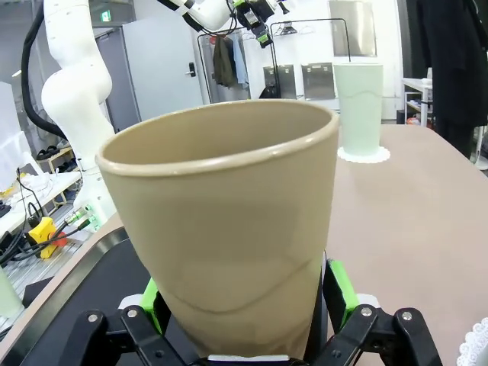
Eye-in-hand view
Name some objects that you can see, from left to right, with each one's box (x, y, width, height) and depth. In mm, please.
1. yellow plastic device: [28, 217, 29, 41], 535 mm
2. gray door: [97, 28, 44, 104], 4041 mm
3. green exit sign: [101, 10, 10, 12], 3249 mm
4. gray door: [123, 10, 80, 110], 3524 mm
5. dark green jacket: [214, 37, 22, 51], 3469 mm
6. light blue shirt: [230, 34, 19, 54], 3539 mm
7. white lace coaster: [338, 146, 52, 18], 439 mm
8. white side table: [403, 78, 29, 49], 2052 mm
9. black coat: [417, 0, 71, 127], 1164 mm

